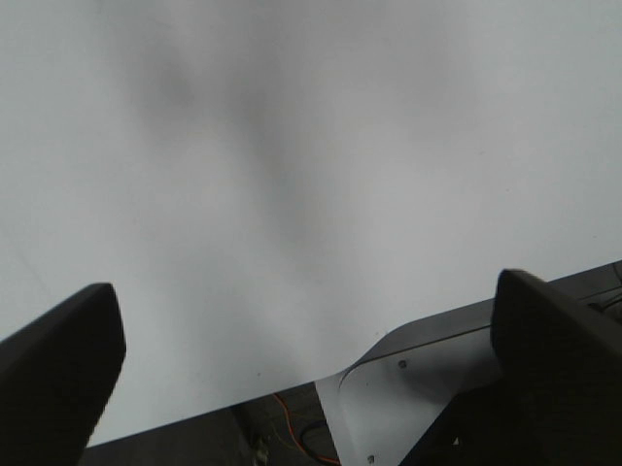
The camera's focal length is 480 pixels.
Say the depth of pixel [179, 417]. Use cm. 29.8 centimeters
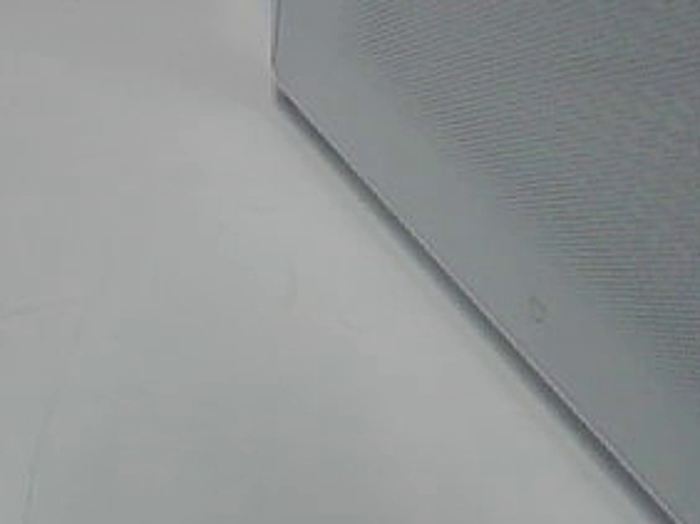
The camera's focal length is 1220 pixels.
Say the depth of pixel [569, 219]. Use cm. 40.2 centimeters
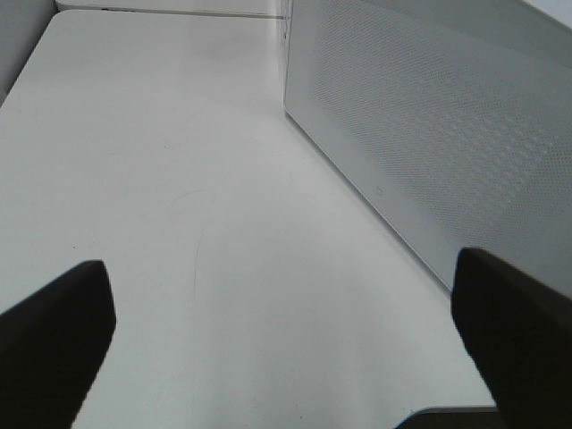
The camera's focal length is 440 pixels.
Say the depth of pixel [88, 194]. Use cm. 44.9 centimeters
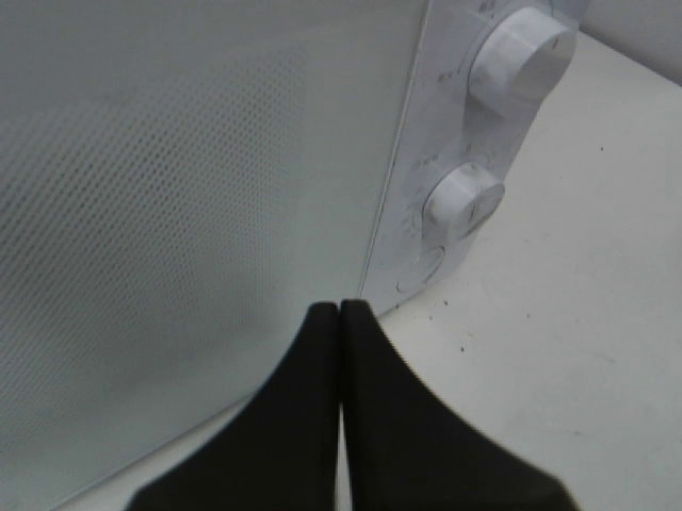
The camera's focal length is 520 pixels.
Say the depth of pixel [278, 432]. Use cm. 7.0 centimeters
